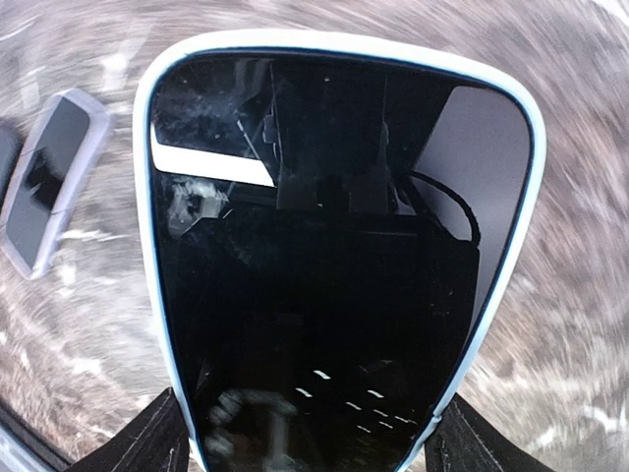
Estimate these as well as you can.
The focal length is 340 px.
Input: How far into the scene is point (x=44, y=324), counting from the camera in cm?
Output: 22.7 cm.
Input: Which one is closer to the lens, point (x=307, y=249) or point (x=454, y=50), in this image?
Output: The closer one is point (x=307, y=249).
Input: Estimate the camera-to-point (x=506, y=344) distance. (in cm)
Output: Depth: 17.8 cm.
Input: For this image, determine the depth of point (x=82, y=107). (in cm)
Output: It's 21.0 cm away.
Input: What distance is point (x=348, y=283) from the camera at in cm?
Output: Maybe 7.0 cm.
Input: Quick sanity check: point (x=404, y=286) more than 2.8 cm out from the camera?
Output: yep
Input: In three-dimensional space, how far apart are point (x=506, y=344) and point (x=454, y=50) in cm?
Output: They're about 19.1 cm apart.
